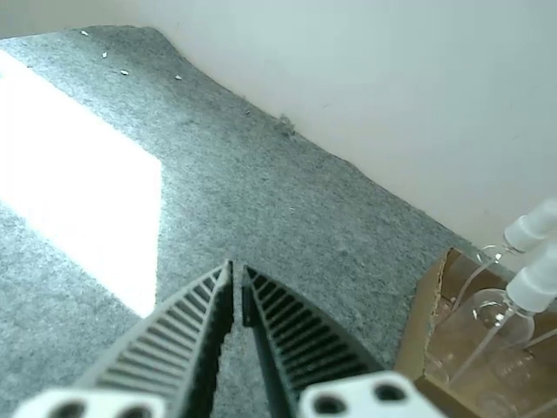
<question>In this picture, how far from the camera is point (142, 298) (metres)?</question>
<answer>0.270 m</answer>
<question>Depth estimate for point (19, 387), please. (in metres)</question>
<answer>0.209 m</answer>
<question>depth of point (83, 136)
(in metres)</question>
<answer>0.368 m</answer>
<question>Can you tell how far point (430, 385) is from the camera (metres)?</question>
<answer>0.245 m</answer>
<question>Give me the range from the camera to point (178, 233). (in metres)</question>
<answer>0.321 m</answer>
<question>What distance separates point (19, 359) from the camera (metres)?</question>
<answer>0.220 m</answer>
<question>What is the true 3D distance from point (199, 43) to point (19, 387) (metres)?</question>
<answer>0.476 m</answer>
